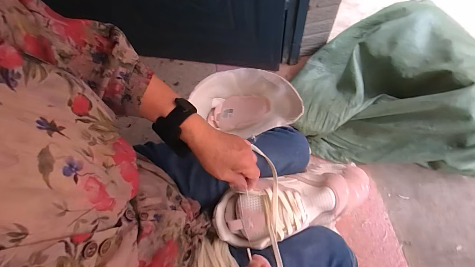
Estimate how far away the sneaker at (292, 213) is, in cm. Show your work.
Opposite edges: (215, 230), (368, 177)
Actual size parallel to the image plane: about 28.7 cm
Size in the image = sqrt((368 - 215)^2 + (230 - 177)^2) = 162 px
Focal length: about 250 px
Depth = focal length * actual size / size in the image = 250 * 28.7 / 162 = 44.3 cm
